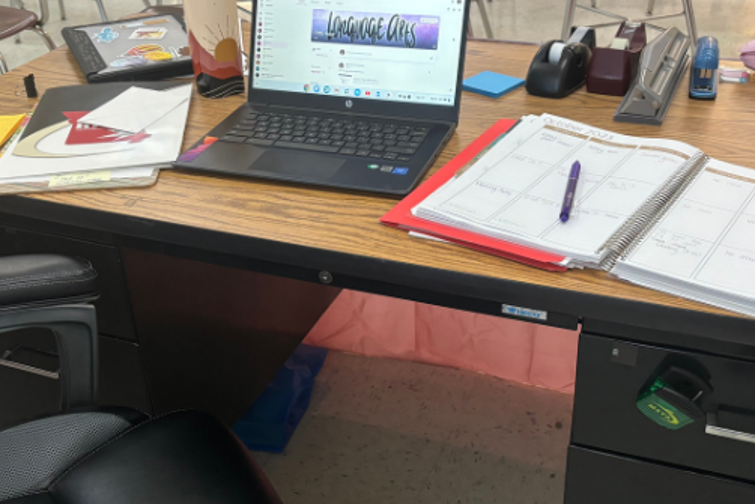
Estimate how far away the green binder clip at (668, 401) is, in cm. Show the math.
Edge pixels: (639, 393), (708, 393)
Real size parallel to the image plane: about 7.0 cm
Size in pixels = 708 - 639 = 69 px
Focal length: about 820 px
Depth = focal length * real size / size in pixels = 820 * 7.0 / 69 = 83.2 cm
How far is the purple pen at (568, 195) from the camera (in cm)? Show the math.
Edge pixels: (577, 160), (563, 223)
Real size parallel to the image plane: about 6.8 cm
Size in pixels = sqrt((577 - 563)^2 + (223 - 160)^2) = 65 px
Depth = focal length * real size / size in pixels = 820 * 6.8 / 65 = 85.8 cm
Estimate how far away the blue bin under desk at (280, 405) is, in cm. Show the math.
Edge pixels: (327, 350), (248, 448)
Real size parallel to the image plane: about 25.6 cm
Size in pixels = sqrt((327 - 248)^2 + (448 - 350)^2) = 126 px
Depth = focal length * real size / size in pixels = 820 * 25.6 / 126 = 166.6 cm
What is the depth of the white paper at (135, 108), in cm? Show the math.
Edge pixels: (78, 123), (191, 85)
Real size parallel to the image plane: about 17.5 cm
Size in pixels = sqrt((191 - 78)^2 + (123 - 85)^2) = 119 px
Depth = focal length * real size / size in pixels = 820 * 17.5 / 119 = 120.6 cm
